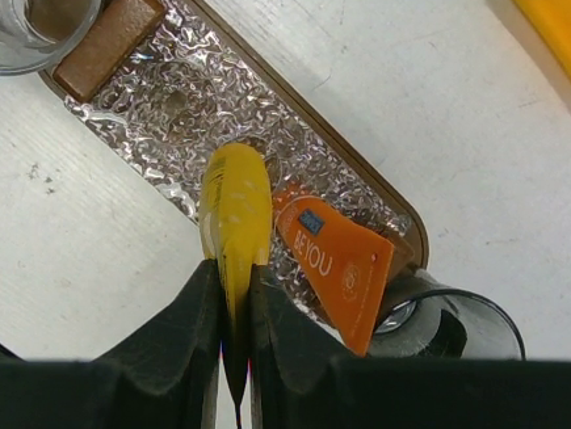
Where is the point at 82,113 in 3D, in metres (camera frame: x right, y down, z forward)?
(-0.097, -0.048, 0.239)

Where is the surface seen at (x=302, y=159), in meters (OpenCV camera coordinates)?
(0.008, -0.029, 0.271)

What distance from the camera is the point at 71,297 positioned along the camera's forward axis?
358 millimetres

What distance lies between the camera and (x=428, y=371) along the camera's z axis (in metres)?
0.034

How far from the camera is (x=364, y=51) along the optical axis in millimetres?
344

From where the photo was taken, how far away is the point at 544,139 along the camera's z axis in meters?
0.375

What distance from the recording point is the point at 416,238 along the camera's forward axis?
1.152 feet

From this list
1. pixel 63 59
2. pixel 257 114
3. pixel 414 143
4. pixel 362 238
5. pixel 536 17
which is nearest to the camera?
pixel 362 238

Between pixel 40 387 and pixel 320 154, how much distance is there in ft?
0.806

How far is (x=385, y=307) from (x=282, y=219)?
68mm

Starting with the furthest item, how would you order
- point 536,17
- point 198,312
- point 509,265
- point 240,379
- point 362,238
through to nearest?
point 509,265 → point 536,17 → point 362,238 → point 240,379 → point 198,312

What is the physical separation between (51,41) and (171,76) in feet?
0.310

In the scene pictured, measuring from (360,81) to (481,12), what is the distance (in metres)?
0.091

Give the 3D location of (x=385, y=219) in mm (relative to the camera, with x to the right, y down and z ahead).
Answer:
(51, 3, 274)

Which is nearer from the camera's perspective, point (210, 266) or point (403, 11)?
point (210, 266)

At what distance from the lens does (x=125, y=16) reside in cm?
22.3

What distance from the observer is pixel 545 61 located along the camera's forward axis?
361 mm

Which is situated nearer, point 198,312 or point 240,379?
point 198,312

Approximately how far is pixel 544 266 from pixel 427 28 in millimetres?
198

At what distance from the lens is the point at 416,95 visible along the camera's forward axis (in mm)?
355

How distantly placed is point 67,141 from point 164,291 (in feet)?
0.407

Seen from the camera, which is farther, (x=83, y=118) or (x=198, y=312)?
(x=83, y=118)

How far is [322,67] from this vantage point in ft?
1.124
